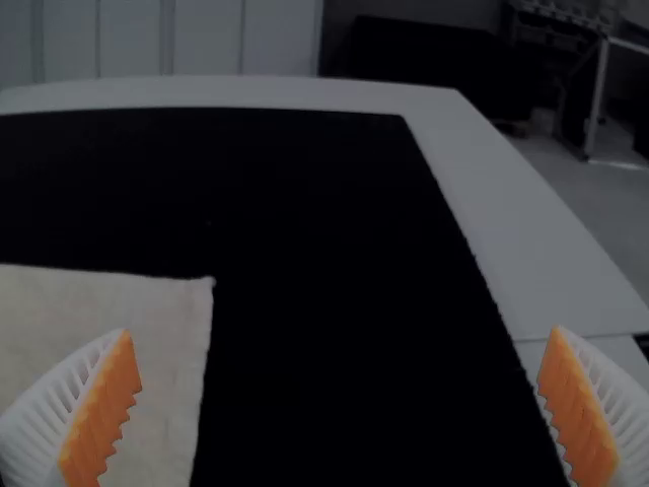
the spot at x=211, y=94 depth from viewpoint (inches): 37.0
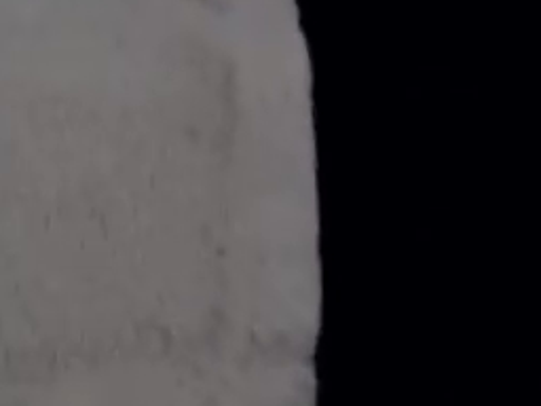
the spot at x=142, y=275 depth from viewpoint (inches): 8.3
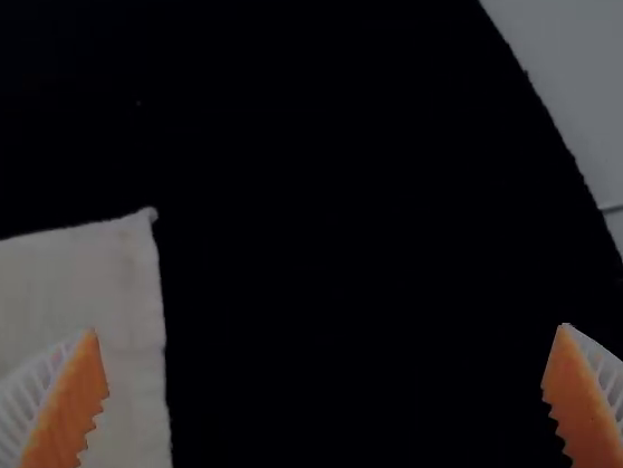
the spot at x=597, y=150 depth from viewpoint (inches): 13.6
